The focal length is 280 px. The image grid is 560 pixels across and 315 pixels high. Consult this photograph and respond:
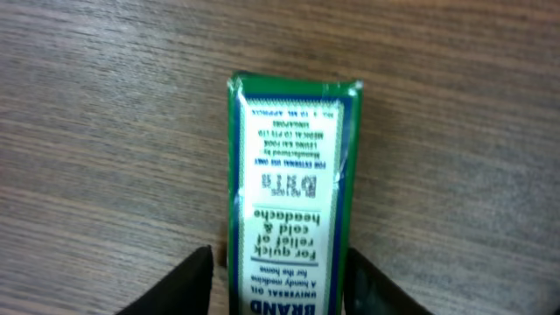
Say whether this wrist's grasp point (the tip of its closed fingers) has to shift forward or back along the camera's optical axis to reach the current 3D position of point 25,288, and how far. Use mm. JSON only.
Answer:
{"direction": "forward", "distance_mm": 18}

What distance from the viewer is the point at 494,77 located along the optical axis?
0.274 feet

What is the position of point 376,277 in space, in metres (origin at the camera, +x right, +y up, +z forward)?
(0.025, -0.030, 0.070)

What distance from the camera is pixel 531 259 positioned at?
9.1cm

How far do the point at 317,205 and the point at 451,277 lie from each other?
0.06 metres

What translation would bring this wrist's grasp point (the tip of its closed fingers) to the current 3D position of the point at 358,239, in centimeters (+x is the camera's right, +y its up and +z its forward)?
(2.7, 0.7, 0.1)

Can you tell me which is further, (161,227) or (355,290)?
(161,227)

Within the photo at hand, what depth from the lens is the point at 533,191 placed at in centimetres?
8.7

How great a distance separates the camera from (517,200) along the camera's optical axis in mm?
88

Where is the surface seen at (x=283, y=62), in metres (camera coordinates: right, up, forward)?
(0.002, 0.030, 0.089)

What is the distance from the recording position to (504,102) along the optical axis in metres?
0.08

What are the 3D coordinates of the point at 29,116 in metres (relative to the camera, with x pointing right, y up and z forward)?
(-0.089, 0.014, 0.101)

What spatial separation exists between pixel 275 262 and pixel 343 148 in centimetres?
3.4

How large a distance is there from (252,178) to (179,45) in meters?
0.05

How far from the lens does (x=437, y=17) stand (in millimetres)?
83

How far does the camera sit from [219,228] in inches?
3.94

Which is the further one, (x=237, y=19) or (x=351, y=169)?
(x=237, y=19)

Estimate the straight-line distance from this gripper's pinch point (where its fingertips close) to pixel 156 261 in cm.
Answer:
4.6

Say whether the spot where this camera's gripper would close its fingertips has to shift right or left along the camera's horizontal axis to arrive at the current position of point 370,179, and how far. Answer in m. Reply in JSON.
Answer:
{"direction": "right", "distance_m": 0.030}

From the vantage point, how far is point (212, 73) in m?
0.09

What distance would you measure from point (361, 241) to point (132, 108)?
9.0 centimetres

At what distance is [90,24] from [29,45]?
0.02 meters

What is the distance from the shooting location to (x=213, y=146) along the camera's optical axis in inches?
3.76

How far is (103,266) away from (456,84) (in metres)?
0.14
